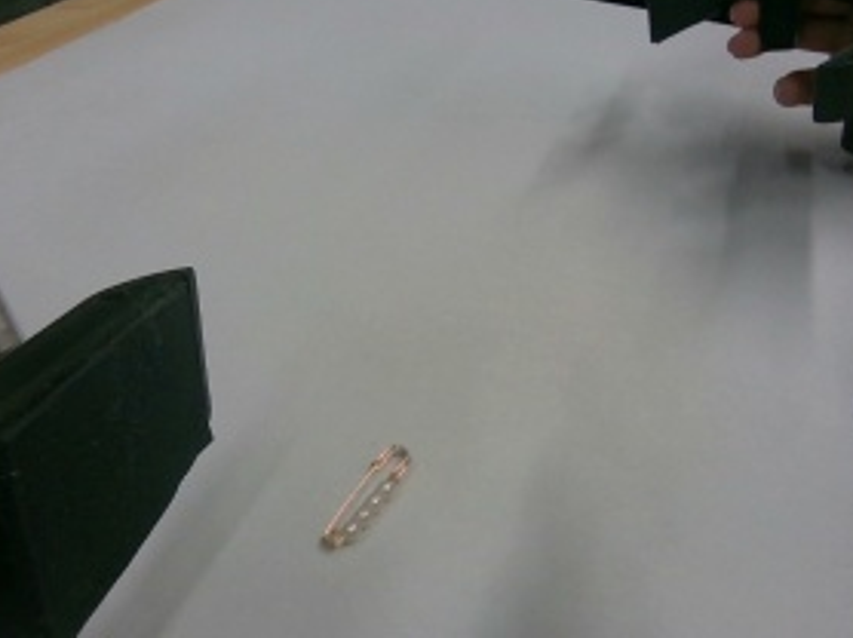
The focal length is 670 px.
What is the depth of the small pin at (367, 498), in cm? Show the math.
Real span ≈ 3.8 cm
Endpoints: (331, 550), (402, 450)
Apparent span = √((402 − 331)² + (550 − 450)²) = 123 px
Distance from the camera = focal length × real span / apparent span = 670 × 3.8 / 123 = 20.7 cm
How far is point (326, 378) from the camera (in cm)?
23.8
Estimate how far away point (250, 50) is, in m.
0.425
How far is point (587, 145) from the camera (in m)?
0.366
